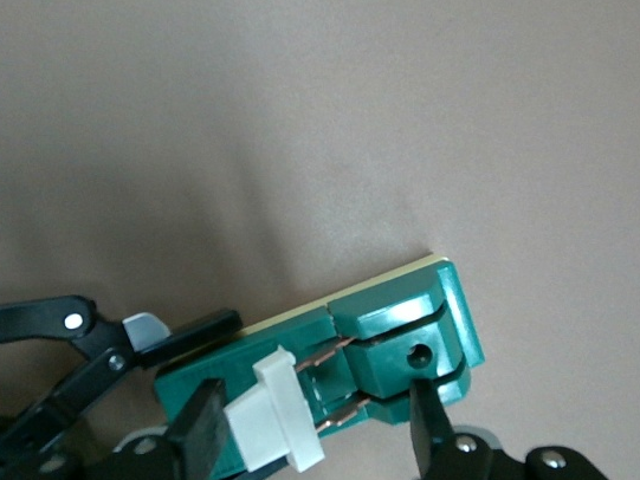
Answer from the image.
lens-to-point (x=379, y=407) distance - 6.2 inches
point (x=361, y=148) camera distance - 7.7 inches
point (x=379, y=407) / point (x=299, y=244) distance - 2.9 inches
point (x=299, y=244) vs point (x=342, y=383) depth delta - 1.1 inches
